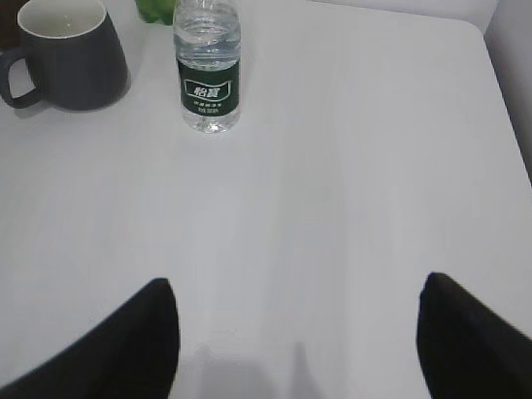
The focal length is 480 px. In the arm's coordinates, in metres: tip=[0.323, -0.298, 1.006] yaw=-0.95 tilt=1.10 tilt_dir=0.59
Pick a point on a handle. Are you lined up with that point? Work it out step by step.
Handle: pixel (10, 57)
Going straight down, the gripper lands: below the image
Error right in the image ≈ -0.227 m
Error up in the image ≈ 0.294 m
Image right, in the arm's axes = (cos(yaw), sin(yaw)) = (cos(-0.95), sin(-0.95)) = (0.582, -0.813)
Image up, in the arm's axes = (-sin(yaw), cos(yaw)) = (0.813, 0.582)
Move = error right × image right + error up × image up = -0.227 × (0.582, -0.813) + 0.294 × (0.813, 0.582) = (0.107, 0.356) m
Goal = tip + move = (0.323, -0.298) + (0.107, 0.356) = (0.430, 0.058) m
Length of the move = √(0.107² + 0.356²) = 0.372 m
Lined up (within 0.02 m)? 0.372 ≥ 0.02, so no
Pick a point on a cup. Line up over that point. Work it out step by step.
Cup: pixel (70, 46)
Going straight down, the gripper lands: below the image
Error right in the image ≈ -0.180 m
Error up in the image ≈ 0.304 m
Image right, in the arm's axes = (cos(yaw), sin(yaw)) = (cos(-0.95), sin(-0.95)) = (0.582, -0.813)
Image up, in the arm's axes = (-sin(yaw), cos(yaw)) = (0.813, 0.582)
Move = error right × image right + error up × image up = -0.180 × (0.582, -0.813) + 0.304 × (0.813, 0.582) = (0.142, 0.323) m
Goal = tip + move = (0.323, -0.298) + (0.142, 0.323) = (0.465, 0.025) m
Length of the move = √(0.142² + 0.323²) = 0.353 m
Already lined up (within 0.02 m)? 0.353 ≥ 0.02, so no
